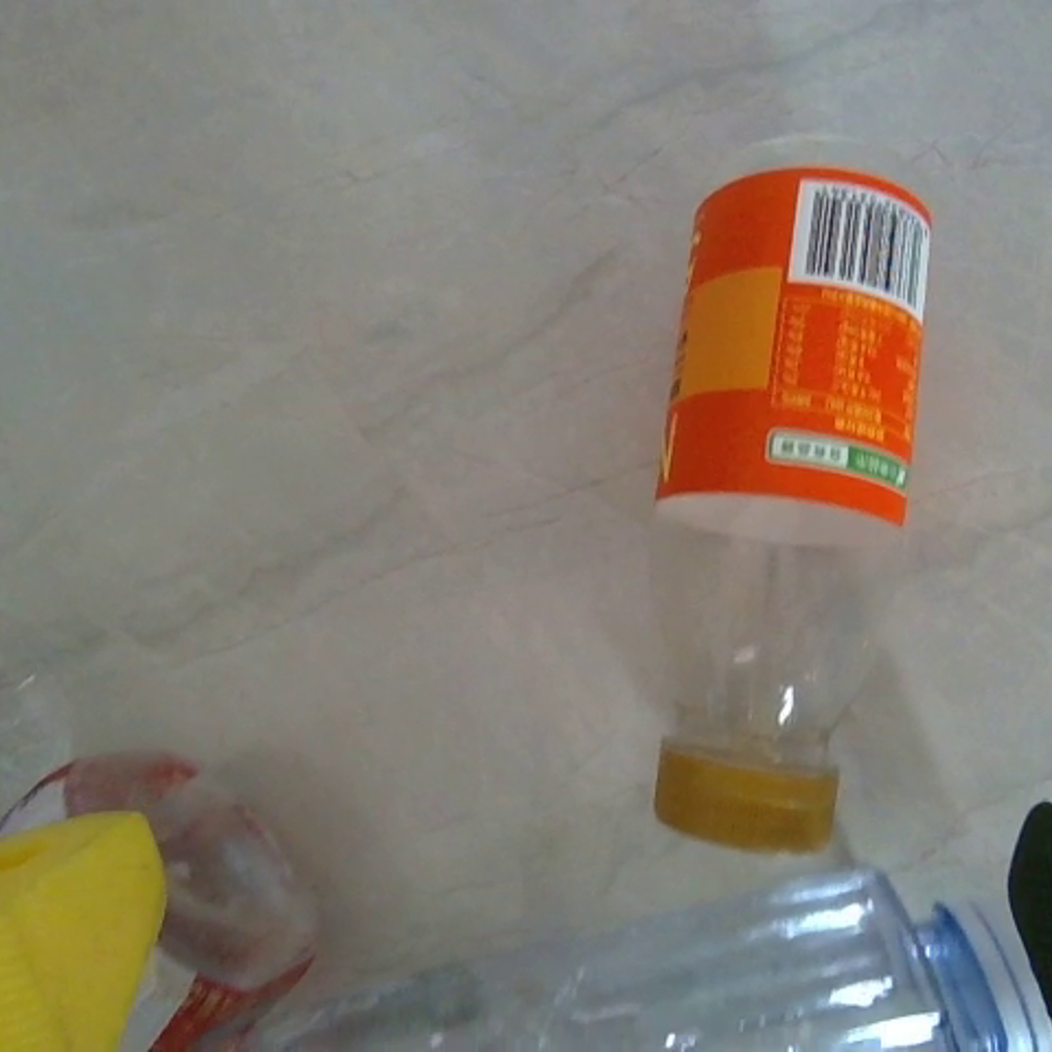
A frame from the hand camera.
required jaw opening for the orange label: 5.3 cm
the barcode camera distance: 18.6 cm
